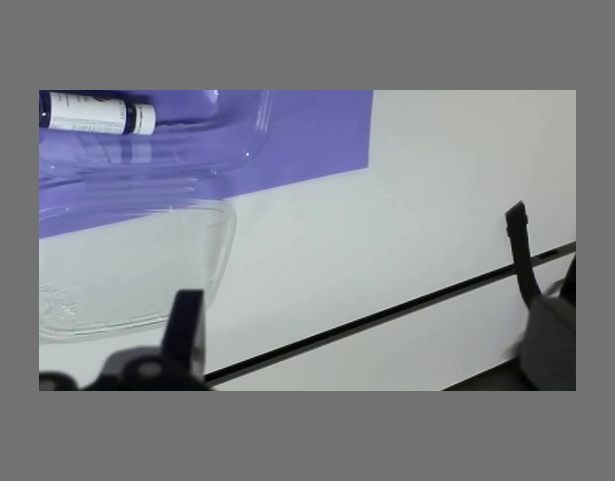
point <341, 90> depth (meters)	0.518
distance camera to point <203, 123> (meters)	0.463
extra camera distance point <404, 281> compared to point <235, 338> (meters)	0.094
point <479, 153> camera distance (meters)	0.647
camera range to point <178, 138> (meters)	0.457
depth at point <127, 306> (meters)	0.502
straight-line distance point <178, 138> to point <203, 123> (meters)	0.023
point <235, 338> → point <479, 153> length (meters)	0.320
